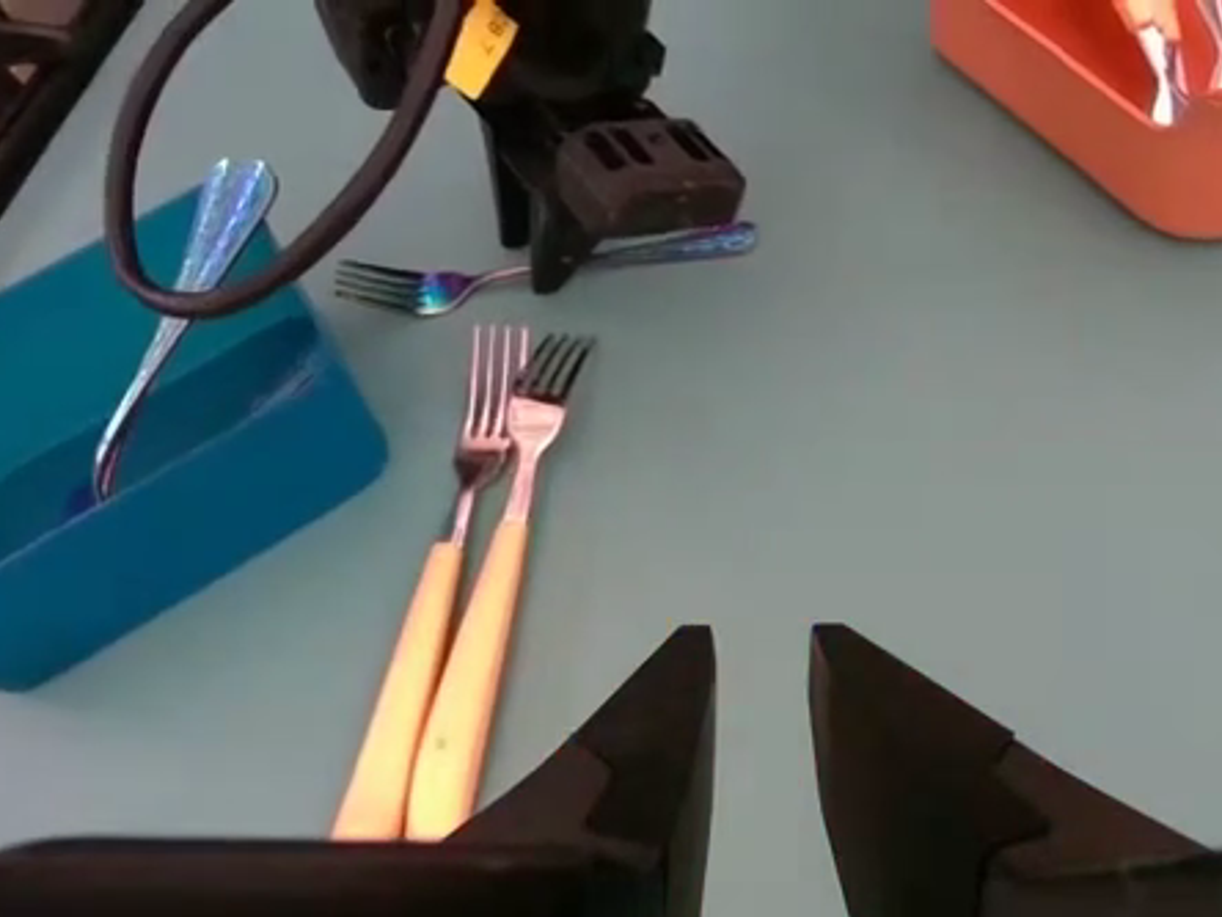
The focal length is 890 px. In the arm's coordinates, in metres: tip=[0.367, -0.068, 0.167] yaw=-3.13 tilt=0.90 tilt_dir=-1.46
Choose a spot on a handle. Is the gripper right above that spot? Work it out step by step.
Handle: at (455, 739)
Where the gripper would land: (789, 877)
Error right in the image: about -0.101 m
Error up in the image: about 0.040 m
Image right, in the arm's axes = (cos(yaw), sin(yaw)) = (cos(-3.13), sin(-3.13)) = (-1.000, -0.012)
Image up, in the arm's axes = (-sin(yaw), cos(yaw)) = (0.012, -1.000)
Move = error right * image right + error up * image up = -0.101 * (-1.000, -0.012) + 0.040 * (0.012, -1.000) = (0.101, -0.039) m
Target = tip + move = (0.367, -0.068) + (0.101, -0.039) = (0.468, -0.107) m
Distance to move = sqrt(0.101^2 + (-0.039)^2) = 0.108 m
Lined up (within 0.02 m)? 0.108 >= 0.02, so no
